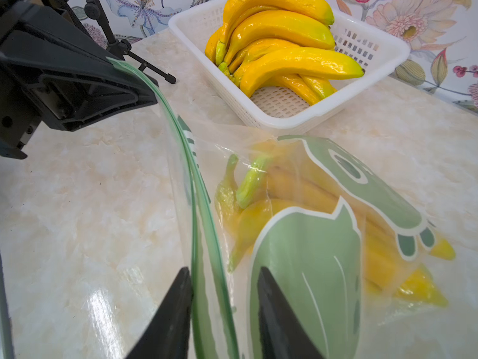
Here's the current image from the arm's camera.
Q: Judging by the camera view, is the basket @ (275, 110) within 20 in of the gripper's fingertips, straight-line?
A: Yes.
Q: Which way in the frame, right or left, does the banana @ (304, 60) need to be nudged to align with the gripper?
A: left
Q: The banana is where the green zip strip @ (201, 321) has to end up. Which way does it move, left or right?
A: right
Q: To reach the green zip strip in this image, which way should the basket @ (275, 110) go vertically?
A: down
